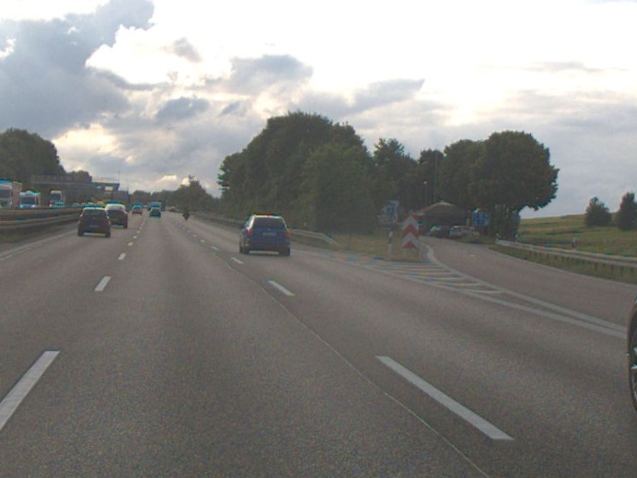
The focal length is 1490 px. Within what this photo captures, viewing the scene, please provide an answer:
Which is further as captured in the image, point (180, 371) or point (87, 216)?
point (87, 216)

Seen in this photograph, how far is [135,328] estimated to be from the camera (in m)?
19.3

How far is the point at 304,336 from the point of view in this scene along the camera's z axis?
18.5m

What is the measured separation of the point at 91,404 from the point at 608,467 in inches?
164

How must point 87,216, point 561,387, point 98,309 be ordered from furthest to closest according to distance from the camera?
point 87,216 > point 98,309 > point 561,387

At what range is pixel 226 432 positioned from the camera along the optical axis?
1037 cm

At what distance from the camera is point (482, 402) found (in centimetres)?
1234

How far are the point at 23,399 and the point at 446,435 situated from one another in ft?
11.6

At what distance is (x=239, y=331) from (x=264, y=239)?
3444 cm

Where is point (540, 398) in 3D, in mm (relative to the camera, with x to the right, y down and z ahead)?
(1884, 1290, 12892)

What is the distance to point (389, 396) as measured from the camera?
1261 cm

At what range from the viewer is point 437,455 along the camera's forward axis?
9705 mm

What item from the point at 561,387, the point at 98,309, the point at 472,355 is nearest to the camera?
the point at 561,387

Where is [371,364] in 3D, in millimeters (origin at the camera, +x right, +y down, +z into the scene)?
(529, 1221, 15312)

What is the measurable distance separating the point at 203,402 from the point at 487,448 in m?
2.77

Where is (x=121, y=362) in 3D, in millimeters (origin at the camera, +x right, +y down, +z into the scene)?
(-1982, 1182, 14902)

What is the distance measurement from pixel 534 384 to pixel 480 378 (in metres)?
0.54

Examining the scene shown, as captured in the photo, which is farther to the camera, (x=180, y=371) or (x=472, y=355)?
(x=472, y=355)

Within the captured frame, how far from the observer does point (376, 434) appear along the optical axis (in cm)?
1048

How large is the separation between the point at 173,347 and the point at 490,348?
373 cm

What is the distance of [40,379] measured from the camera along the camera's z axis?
43.3ft

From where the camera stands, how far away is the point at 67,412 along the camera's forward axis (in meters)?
11.2

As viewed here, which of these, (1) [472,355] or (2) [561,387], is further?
(1) [472,355]
